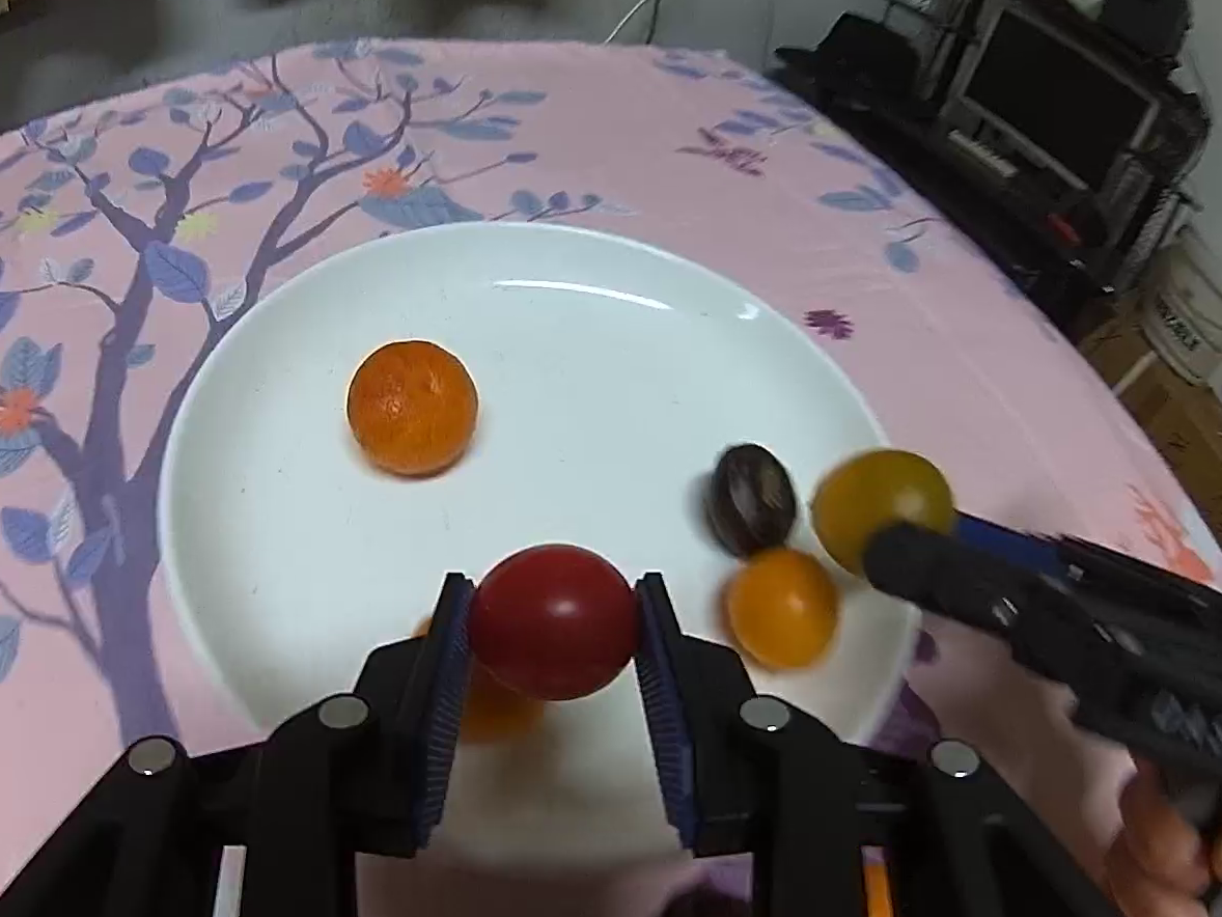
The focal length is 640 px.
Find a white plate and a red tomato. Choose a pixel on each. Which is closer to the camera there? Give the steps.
White plate: at (613, 295), depth ~ 28.4 cm
Red tomato: at (556, 621), depth ~ 10.4 cm
Depths: 10.4 < 28.4
Closer to the camera: red tomato
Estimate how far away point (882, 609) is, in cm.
18.6
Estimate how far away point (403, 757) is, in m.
0.07
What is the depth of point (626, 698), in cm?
17.8
